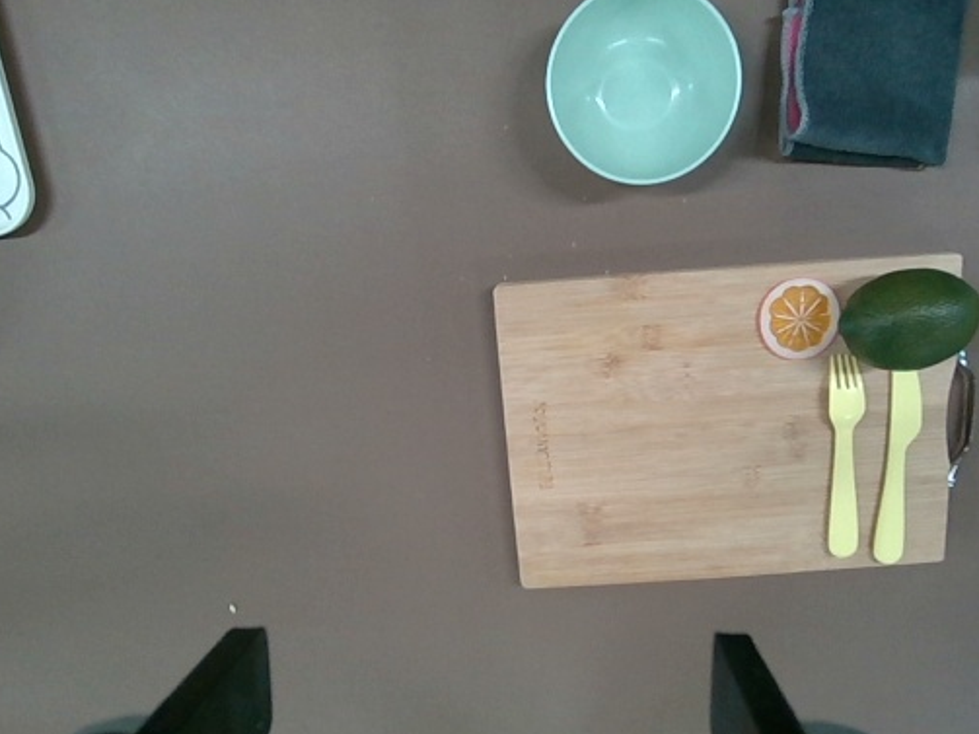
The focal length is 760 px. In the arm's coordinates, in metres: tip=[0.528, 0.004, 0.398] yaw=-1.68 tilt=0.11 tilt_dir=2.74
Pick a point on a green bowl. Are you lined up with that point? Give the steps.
Green bowl: at (645, 67)
Going straight down, the gripper lands at: (543, 342)
Error right in the picture ≈ 0.069 m
Error up in the picture ≈ 0.185 m
Picture right, in the arm's axes = (cos(yaw), sin(yaw)) = (cos(-1.68), sin(-1.68)) = (-0.109, -0.994)
Picture up, in the arm's axes = (-sin(yaw), cos(yaw)) = (0.994, -0.109)
Move = error right * picture right + error up * picture up = 0.069 * (-0.109, -0.994) + 0.185 * (0.994, -0.109) = (0.176, -0.089) m
Target = tip + move = (0.528, 0.004) + (0.176, -0.089) = (0.704, -0.085) m
Length of the move = sqrt(0.176^2 + (-0.089)^2) = 0.197 m
Lined up (within 0.02 m)? 0.197 >= 0.02, so no
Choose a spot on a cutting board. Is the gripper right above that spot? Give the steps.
Cutting board: at (670, 446)
Going straight down, the gripper lands at: (543, 342)
Error right in the picture ≈ 0.093 m
Error up in the picture ≈ -0.079 m
Picture right, in the arm's axes = (cos(yaw), sin(yaw)) = (cos(-1.68), sin(-1.68)) = (-0.109, -0.994)
Picture up, in the arm's axes = (-sin(yaw), cos(yaw)) = (0.994, -0.109)
Move = error right * picture right + error up * picture up = 0.093 * (-0.109, -0.994) + (-0.079) * (0.994, -0.109) = (-0.089, -0.084) m
Target = tip + move = (0.528, 0.004) + (-0.089, -0.084) = (0.439, -0.080) m
Length of the move = sqrt((-0.089)^2 + (-0.084)^2) = 0.122 m
Lined up (within 0.02 m)? 0.122 >= 0.02, so no
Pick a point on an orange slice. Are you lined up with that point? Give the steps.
Orange slice: at (800, 310)
Going straight down, the gripper lands at: (543, 342)
Error right in the picture ≈ 0.182 m
Error up in the picture ≈ 0.023 m
Picture right, in the arm's axes = (cos(yaw), sin(yaw)) = (cos(-1.68), sin(-1.68)) = (-0.109, -0.994)
Picture up, in the arm's axes = (-sin(yaw), cos(yaw)) = (0.994, -0.109)
Move = error right * picture right + error up * picture up = 0.182 * (-0.109, -0.994) + 0.023 * (0.994, -0.109) = (0.003, -0.183) m
Target = tip + move = (0.528, 0.004) + (0.003, -0.183) = (0.531, -0.179) m
Length of the move = sqrt(0.003^2 + (-0.183)^2) = 0.183 m
Lined up (within 0.02 m)? 0.183 >= 0.02, so no
